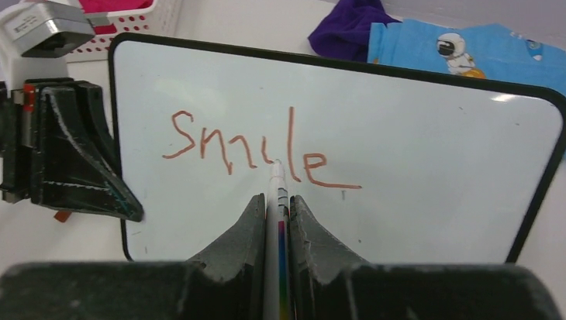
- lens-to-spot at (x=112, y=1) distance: 19.8 in
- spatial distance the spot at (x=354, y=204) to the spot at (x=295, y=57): 4.0 in
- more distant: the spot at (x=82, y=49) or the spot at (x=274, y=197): the spot at (x=82, y=49)
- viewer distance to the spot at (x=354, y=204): 8.6 in
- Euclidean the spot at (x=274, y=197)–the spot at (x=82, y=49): 19.9 in
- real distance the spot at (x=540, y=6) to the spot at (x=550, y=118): 16.7 in
